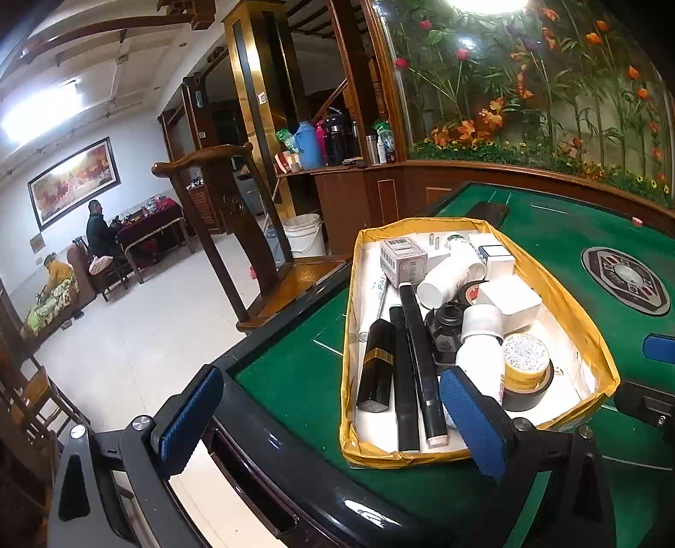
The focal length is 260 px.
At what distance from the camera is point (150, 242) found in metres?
2.905

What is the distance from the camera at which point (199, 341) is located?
1483 mm

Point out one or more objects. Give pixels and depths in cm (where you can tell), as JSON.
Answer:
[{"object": "white bottle", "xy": [481, 363], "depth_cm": 12.7}, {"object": "green table", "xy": [293, 381], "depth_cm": 20.2}, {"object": "cardboard tray", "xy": [589, 333]}]

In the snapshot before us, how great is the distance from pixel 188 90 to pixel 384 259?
389.0 cm

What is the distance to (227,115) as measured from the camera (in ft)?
10.733

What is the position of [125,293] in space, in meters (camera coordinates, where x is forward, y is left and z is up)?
(2.474, 2.619, -0.196)

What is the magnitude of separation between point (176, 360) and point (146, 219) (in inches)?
96.08

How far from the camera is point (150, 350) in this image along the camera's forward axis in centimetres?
145.4

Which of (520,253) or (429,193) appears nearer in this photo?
(520,253)

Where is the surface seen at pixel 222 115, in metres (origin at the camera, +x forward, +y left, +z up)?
(3.209, 1.712, 2.444)

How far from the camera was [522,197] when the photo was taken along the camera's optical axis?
21.13 inches

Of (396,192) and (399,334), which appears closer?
(399,334)

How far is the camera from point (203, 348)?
4.618 feet

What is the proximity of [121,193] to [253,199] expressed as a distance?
2606 millimetres

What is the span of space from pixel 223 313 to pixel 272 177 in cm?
118.9

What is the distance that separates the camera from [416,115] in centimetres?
129.7

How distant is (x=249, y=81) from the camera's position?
5.525 feet

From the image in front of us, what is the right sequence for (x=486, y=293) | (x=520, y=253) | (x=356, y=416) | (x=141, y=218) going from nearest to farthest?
(x=356, y=416) → (x=486, y=293) → (x=520, y=253) → (x=141, y=218)
